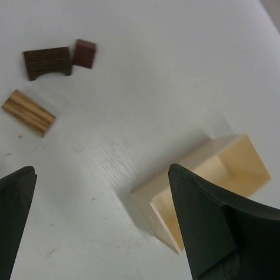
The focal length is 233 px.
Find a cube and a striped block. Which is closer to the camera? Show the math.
Cube: pixel (85, 53), depth ~ 32.1 cm
Striped block: pixel (29, 112), depth ~ 28.6 cm
Compare the depths: 28.6 < 32.1
Answer: striped block
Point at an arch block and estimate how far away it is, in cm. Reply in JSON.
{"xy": [47, 62], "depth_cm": 29.4}
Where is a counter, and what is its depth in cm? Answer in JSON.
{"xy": [115, 115], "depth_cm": 34.0}
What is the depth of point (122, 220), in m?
0.327
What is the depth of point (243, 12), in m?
0.412
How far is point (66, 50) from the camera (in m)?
0.303
